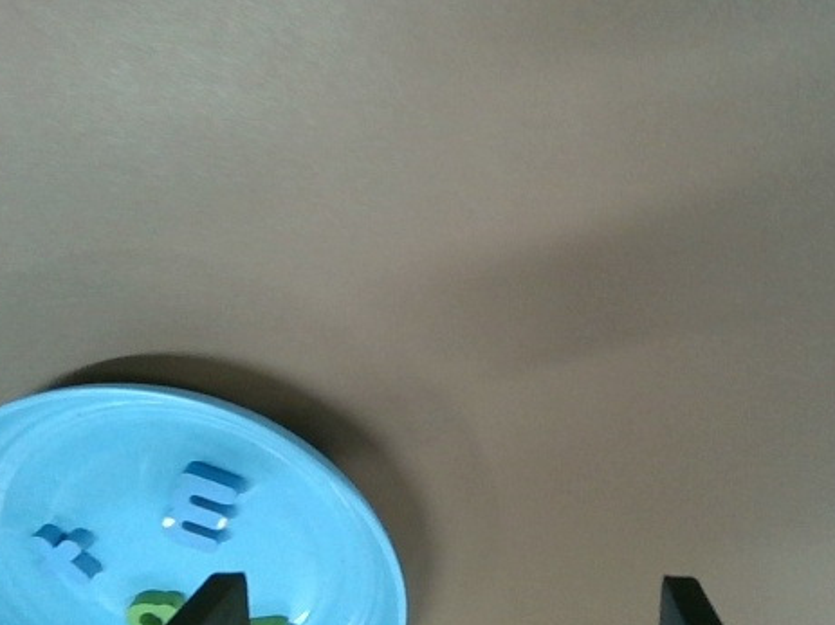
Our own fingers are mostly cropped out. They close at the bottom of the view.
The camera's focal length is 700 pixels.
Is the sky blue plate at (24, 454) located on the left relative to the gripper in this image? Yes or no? Yes
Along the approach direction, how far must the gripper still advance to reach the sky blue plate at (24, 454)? Approximately 4.4 inches.
